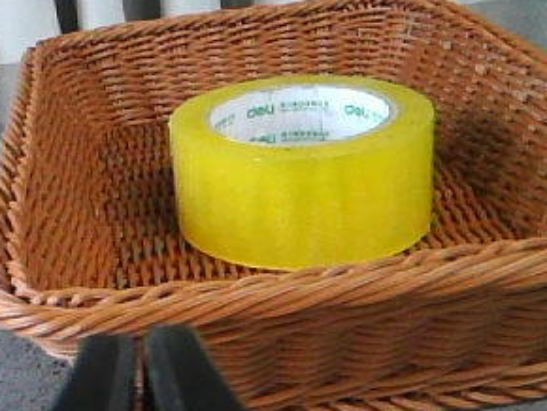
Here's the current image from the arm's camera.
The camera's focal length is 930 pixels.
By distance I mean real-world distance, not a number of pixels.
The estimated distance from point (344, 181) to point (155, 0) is 458 mm.
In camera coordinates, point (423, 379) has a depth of 287 mm.
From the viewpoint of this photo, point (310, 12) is 540 mm away.
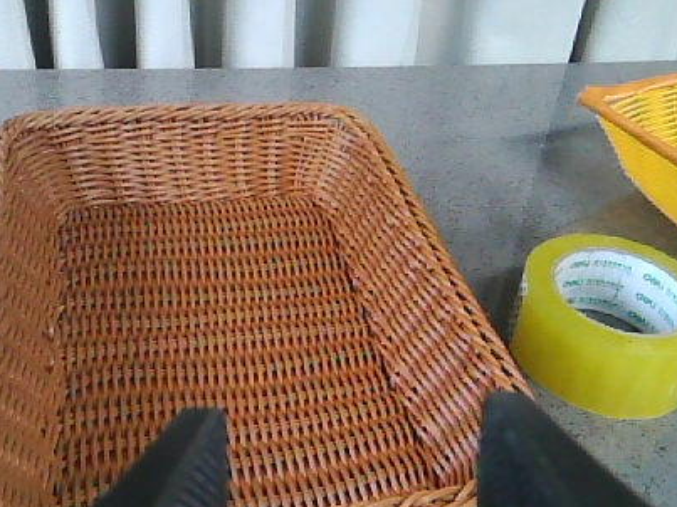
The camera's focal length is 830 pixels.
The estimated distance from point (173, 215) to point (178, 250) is 36 mm.
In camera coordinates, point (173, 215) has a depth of 531 mm.
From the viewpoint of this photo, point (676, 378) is 436 mm away.
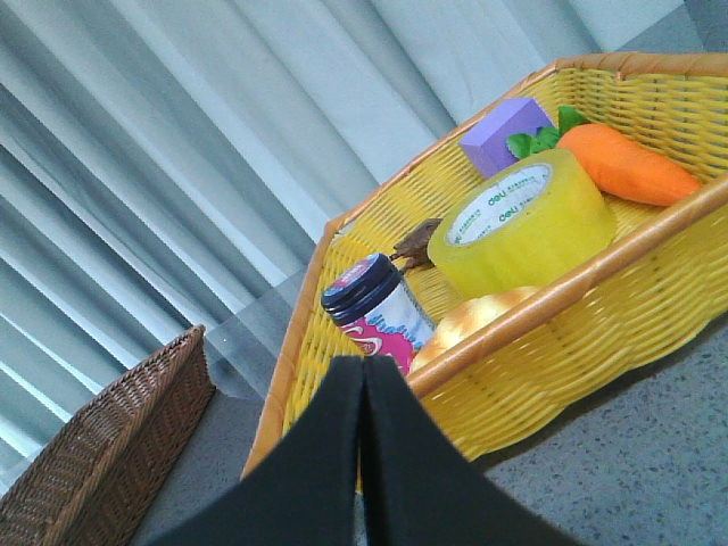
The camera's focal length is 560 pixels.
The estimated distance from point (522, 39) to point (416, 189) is 238 mm.
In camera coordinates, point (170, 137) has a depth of 740 mm.
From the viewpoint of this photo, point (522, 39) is 638 mm away.
